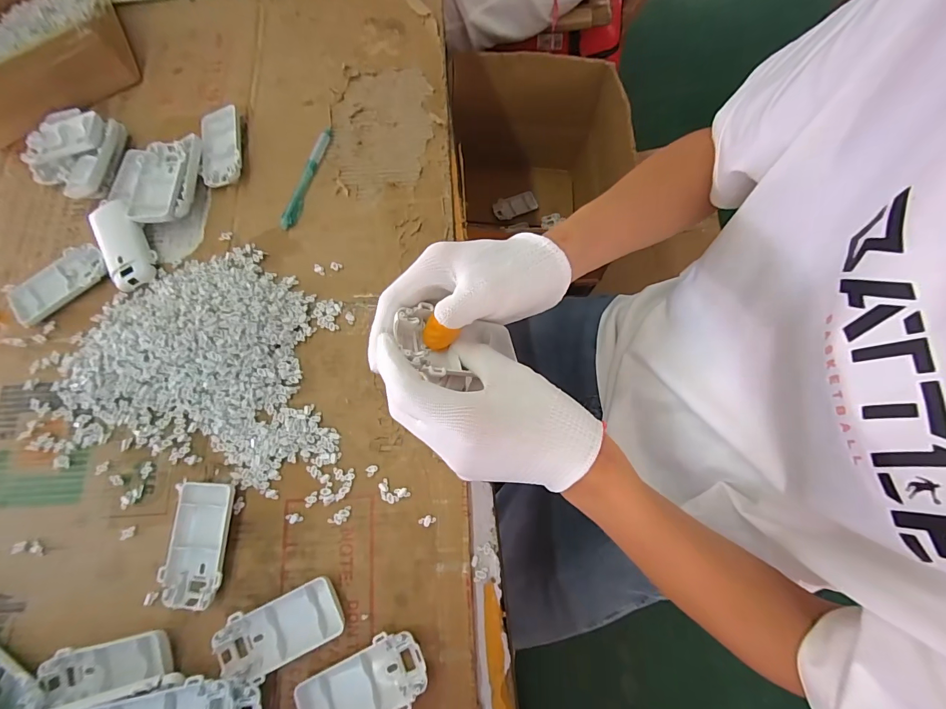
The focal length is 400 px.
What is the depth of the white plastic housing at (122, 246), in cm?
41.5
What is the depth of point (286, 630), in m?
0.31
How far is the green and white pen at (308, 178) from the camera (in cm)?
44.2
